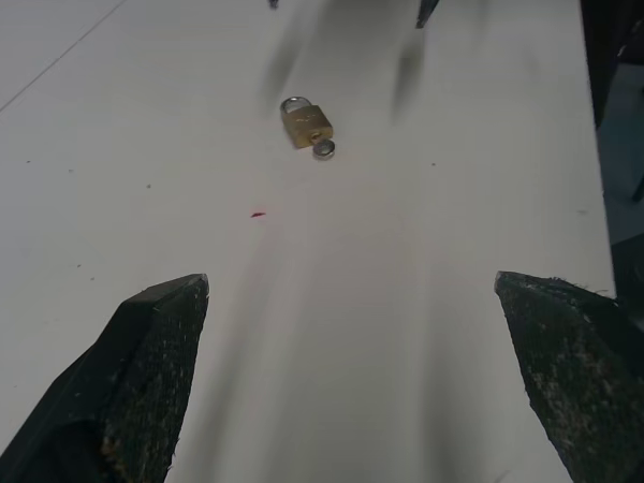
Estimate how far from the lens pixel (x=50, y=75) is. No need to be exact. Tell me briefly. Pixel (x=50, y=75) sits 33 centimetres from the camera.
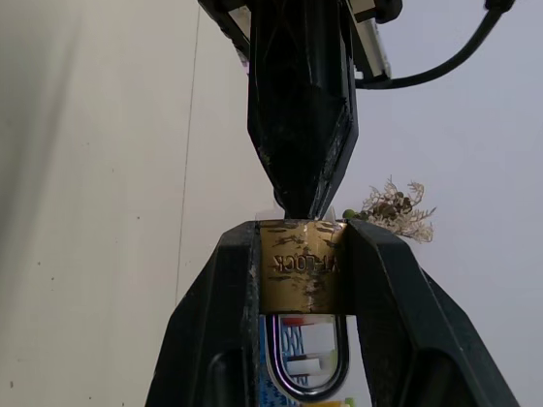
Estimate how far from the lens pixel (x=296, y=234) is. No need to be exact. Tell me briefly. Pixel (x=296, y=234) sits 9 centimetres from the camera.
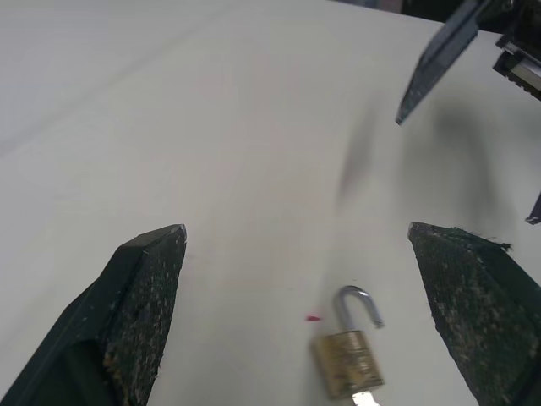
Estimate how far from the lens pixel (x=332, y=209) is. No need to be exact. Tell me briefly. Pixel (x=332, y=209) sits 20 centimetres from the camera.
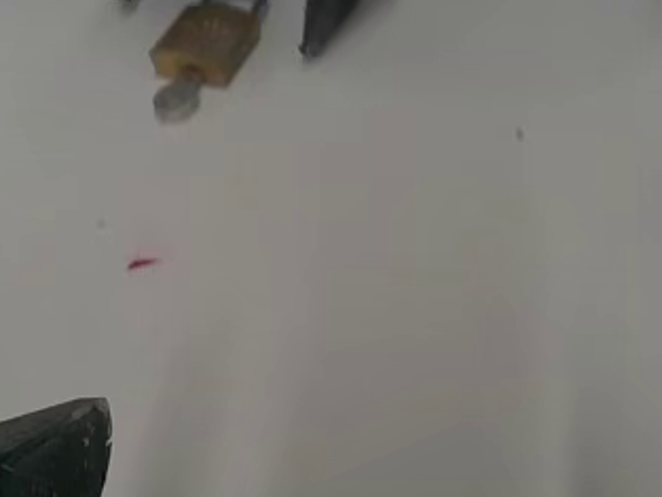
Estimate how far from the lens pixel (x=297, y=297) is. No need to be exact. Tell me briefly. Pixel (x=297, y=297) sits 19 centimetres from the camera.
